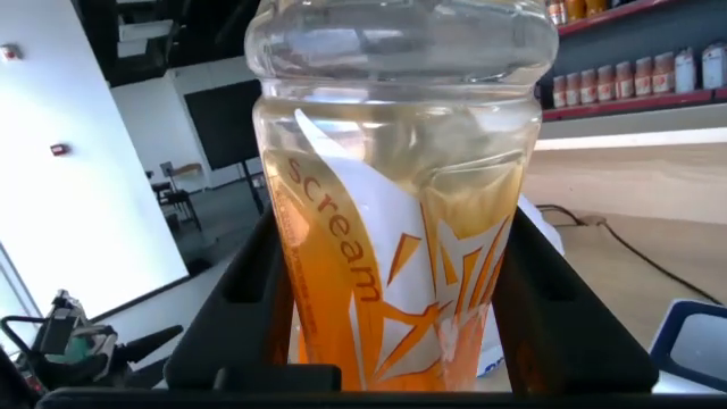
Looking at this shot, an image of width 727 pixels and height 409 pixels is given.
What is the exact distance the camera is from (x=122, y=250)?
9.651ft

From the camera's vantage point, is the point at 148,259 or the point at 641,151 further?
the point at 148,259

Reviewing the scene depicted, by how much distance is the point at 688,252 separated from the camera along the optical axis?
474 millimetres

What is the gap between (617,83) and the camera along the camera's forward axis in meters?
1.793

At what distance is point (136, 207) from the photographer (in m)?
2.982

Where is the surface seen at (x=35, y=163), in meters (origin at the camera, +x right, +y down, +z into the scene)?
(-2.319, -0.297, 2.630)

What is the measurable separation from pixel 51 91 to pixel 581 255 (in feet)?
11.276

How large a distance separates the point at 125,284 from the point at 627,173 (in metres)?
3.390

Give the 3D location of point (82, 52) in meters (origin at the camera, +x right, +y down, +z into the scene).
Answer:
(-2.081, -1.131, 2.750)

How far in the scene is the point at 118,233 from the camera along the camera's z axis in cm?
292.2

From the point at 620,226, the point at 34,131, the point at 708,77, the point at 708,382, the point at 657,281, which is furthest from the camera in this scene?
the point at 34,131

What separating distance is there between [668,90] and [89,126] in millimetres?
3613

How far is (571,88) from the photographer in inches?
77.05

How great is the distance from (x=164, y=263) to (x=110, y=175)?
80.8 centimetres

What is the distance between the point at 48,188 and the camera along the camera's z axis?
267.1 centimetres

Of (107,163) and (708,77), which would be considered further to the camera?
(107,163)

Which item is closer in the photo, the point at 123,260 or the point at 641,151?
the point at 641,151

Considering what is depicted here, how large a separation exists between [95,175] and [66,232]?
46.4 cm

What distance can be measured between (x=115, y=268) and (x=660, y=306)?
341.6cm

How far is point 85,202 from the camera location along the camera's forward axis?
9.179ft

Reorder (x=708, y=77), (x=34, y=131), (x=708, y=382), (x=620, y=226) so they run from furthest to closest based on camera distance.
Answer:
1. (x=34, y=131)
2. (x=708, y=77)
3. (x=620, y=226)
4. (x=708, y=382)

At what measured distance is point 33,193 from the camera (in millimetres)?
2629

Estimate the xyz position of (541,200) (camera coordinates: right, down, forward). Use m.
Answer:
(0.354, -0.008, 0.734)
